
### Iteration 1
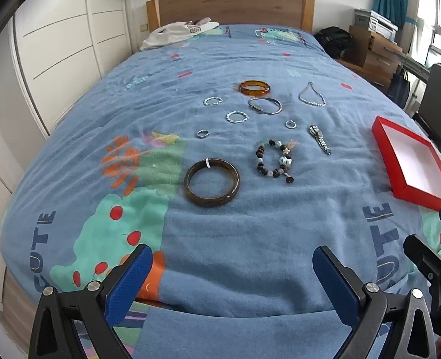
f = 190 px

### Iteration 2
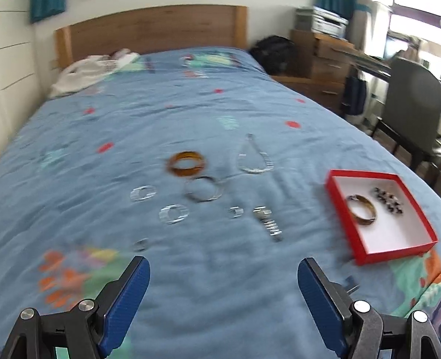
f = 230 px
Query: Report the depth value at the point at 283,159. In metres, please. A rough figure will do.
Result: 0.50 m
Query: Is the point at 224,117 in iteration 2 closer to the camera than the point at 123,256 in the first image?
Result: no
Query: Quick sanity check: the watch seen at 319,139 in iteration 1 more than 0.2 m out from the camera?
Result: yes
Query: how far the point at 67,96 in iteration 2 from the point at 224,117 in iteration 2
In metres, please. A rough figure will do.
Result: 1.01 m
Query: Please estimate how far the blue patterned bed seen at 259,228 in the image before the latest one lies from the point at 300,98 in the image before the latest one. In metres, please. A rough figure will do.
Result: 0.34 m
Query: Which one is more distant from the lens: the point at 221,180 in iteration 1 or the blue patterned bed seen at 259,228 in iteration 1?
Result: the point at 221,180 in iteration 1
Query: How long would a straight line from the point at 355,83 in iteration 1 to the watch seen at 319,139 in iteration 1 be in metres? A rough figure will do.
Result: 0.56 m
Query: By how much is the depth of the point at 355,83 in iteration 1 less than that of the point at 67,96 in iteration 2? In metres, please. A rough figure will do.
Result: 0.48 m
